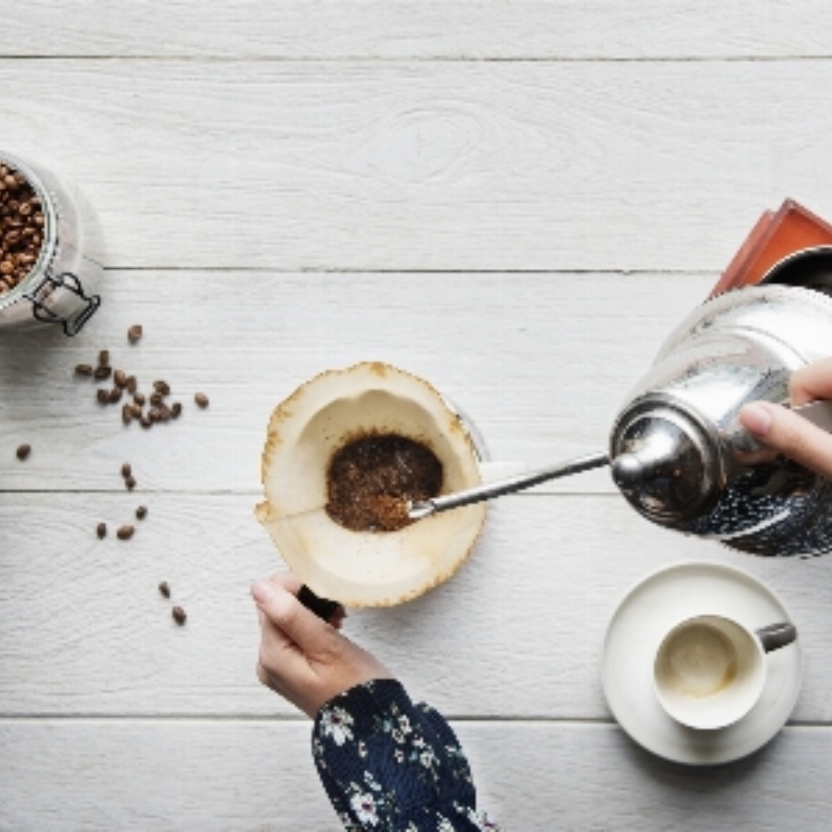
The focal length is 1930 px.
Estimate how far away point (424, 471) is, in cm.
113.3
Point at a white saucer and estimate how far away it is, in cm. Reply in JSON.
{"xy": [641, 655], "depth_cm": 114.8}
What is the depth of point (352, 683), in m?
1.08
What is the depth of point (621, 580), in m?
1.16
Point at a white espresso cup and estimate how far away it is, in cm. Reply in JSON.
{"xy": [713, 669], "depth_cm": 114.2}
